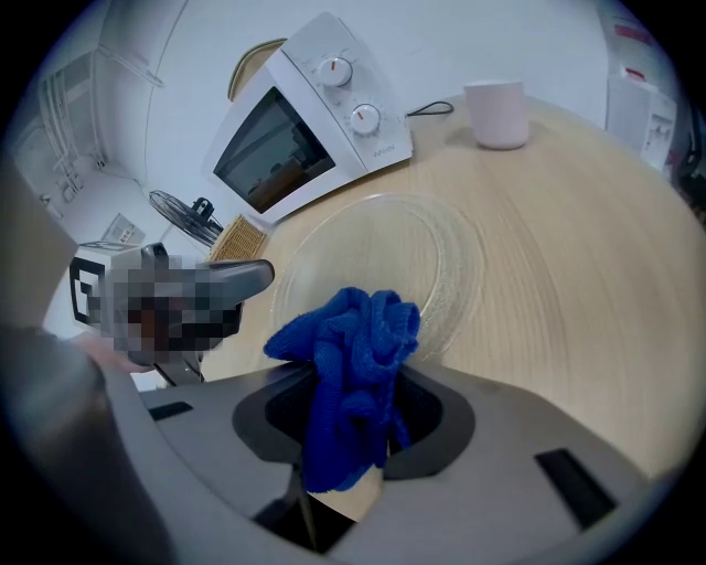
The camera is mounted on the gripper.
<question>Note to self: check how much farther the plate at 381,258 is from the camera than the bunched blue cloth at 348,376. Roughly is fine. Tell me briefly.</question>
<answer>Roughly 0.09 metres farther from the camera.</answer>
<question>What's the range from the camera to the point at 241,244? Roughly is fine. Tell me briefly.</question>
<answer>Maybe 0.39 metres.</answer>
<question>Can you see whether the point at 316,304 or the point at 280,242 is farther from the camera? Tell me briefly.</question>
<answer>It's the point at 280,242.</answer>
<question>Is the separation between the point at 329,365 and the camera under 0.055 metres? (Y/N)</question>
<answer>N</answer>
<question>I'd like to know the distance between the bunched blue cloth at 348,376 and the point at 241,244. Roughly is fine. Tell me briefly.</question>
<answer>About 0.46 metres, straight-line.</answer>
